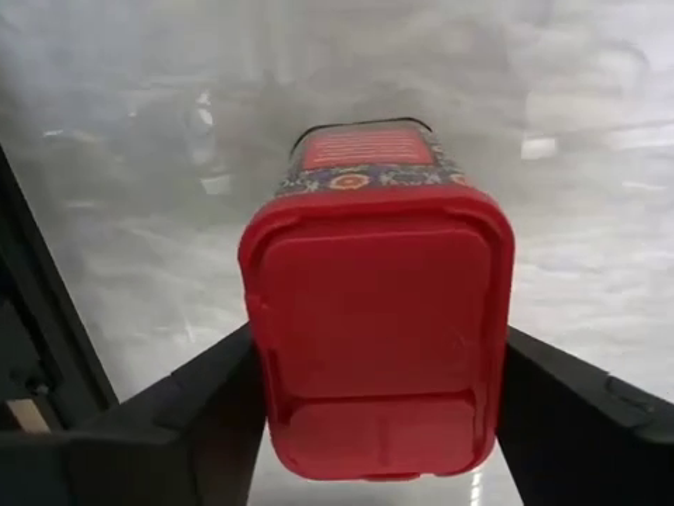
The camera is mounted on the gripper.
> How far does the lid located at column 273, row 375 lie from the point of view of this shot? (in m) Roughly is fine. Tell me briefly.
Close to 0.09 m.
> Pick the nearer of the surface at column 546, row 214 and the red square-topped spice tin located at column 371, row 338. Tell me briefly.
The red square-topped spice tin located at column 371, row 338 sits closer.
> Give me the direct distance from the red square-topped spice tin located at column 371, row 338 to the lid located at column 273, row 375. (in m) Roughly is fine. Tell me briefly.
About 0.02 m, straight-line.
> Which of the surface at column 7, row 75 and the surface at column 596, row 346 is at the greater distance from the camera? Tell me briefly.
My answer is the surface at column 596, row 346.
